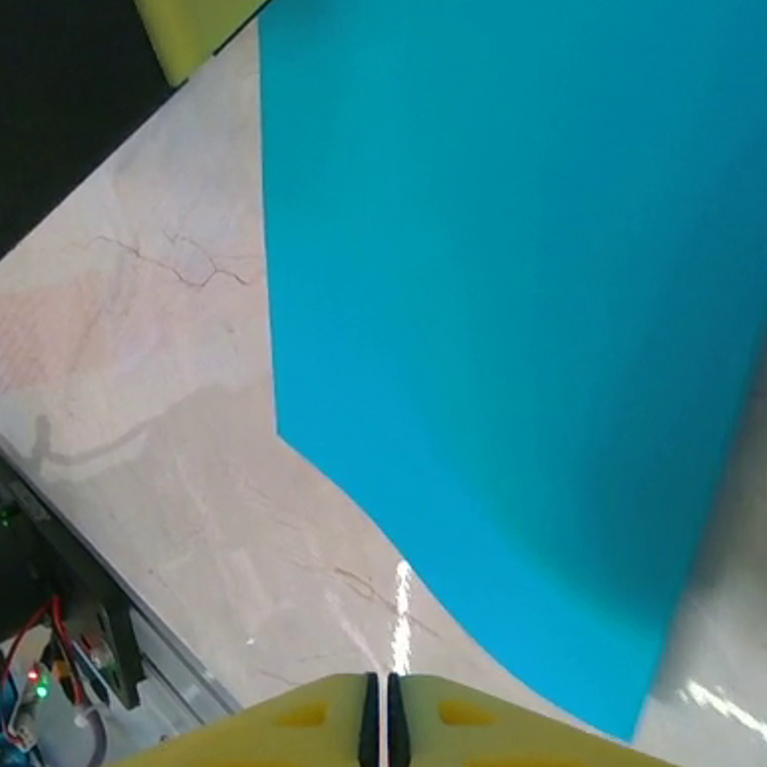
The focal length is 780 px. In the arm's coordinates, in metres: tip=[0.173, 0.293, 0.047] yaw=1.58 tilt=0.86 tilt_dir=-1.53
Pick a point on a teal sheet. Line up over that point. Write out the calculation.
Teal sheet: pixel (545, 148)
Where the gripper would land: (582, 572)
Offset right in the image ≈ -0.012 m
Offset up in the image ≈ 0.059 m
Image right, in the arm's axes = (cos(yaw), sin(yaw)) = (cos(1.58), sin(1.58)) = (-0.009, 1.000)
Image up, in the arm's axes = (-sin(yaw), cos(yaw)) = (-1.000, -0.009)
Move = offset right * image right + offset up * image up = -0.012 * (-0.009, 1.000) + 0.059 * (-1.000, -0.009) = (-0.059, -0.013) m
Target = tip + move = (0.173, 0.293) + (-0.059, -0.013) = (0.114, 0.280) m
Length of the move = sqrt((-0.059)^2 + (-0.013)^2) = 0.060 m
Lined up to begin with (within 0.02 m)? 0.060 >= 0.02, so no
